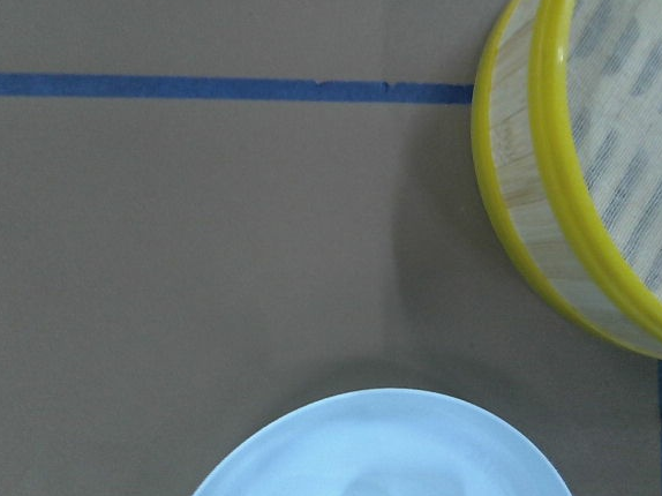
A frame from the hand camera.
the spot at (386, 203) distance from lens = 0.233 m
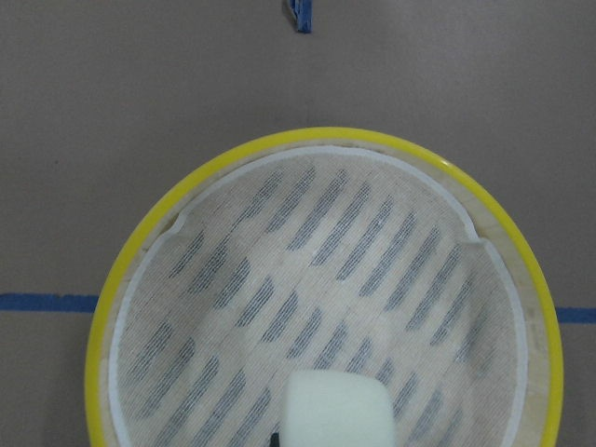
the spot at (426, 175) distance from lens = 0.229 m
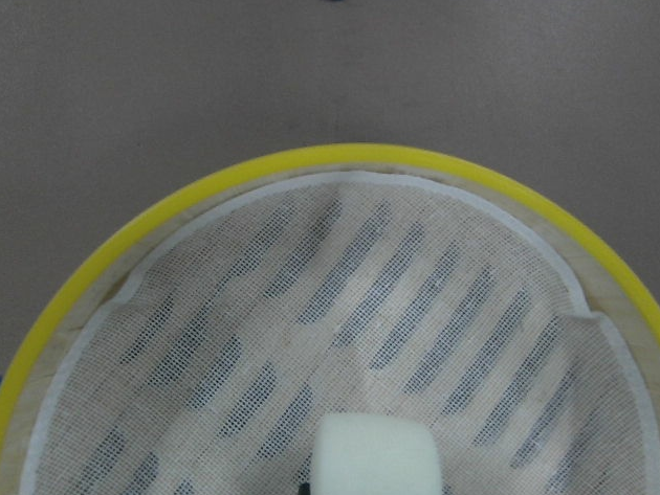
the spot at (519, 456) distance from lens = 0.178 m
